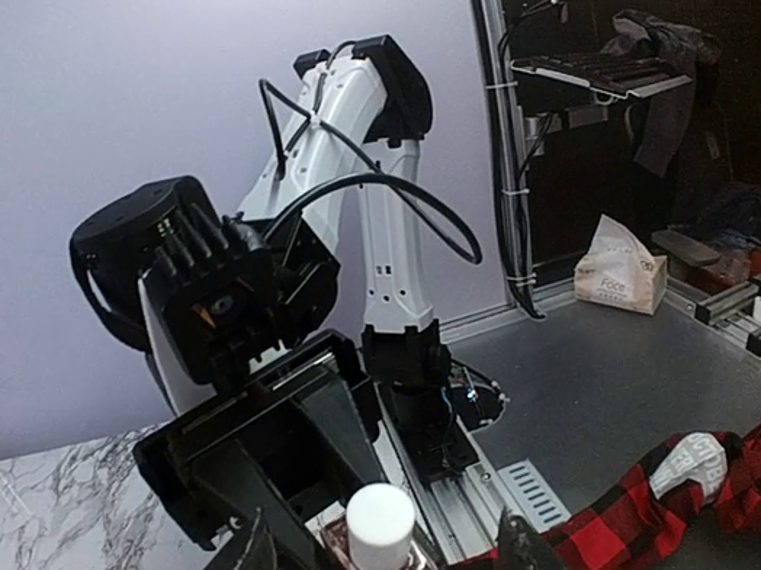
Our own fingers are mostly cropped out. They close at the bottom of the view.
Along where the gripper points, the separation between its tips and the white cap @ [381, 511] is 1 cm.
